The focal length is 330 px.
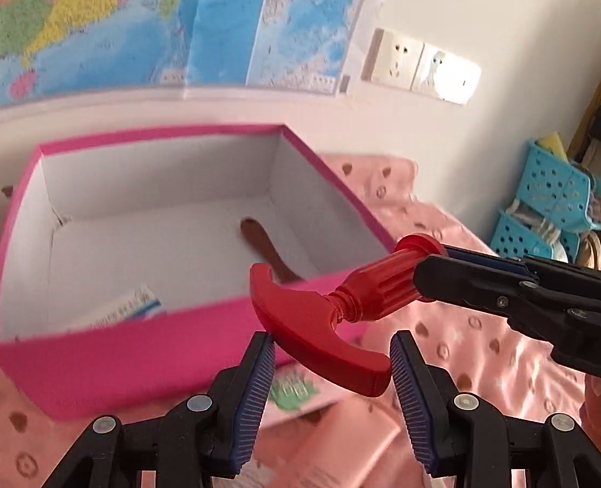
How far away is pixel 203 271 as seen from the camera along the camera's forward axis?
12.80 inches

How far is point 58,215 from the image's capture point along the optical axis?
1.030 feet

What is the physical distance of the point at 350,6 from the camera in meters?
0.352

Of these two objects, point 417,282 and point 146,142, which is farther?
point 146,142

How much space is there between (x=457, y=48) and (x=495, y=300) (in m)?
0.532

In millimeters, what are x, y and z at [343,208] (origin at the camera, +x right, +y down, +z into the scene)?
(39, -33, 308)

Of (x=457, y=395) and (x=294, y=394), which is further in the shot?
(x=294, y=394)

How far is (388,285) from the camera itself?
0.133 meters

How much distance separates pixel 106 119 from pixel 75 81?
6.3 centimetres

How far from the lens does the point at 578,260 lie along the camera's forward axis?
2.763ft

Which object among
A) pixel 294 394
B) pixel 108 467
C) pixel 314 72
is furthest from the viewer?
pixel 314 72

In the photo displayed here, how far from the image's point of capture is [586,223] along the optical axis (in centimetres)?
61.0

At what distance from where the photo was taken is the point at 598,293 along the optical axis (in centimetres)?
11.8

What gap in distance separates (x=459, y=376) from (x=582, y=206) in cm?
67.2

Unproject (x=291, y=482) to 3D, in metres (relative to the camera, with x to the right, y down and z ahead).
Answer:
(-0.009, 0.148, 0.170)

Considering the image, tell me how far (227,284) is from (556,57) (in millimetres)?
910

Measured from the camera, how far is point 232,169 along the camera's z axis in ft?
1.300

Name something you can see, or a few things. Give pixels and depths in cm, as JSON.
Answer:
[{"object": "small printed packet", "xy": [127, 305], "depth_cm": 24.3}, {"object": "brown wooden spoon", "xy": [267, 247], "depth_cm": 35.9}, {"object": "open pink box", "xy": [127, 355], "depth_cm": 16.4}]
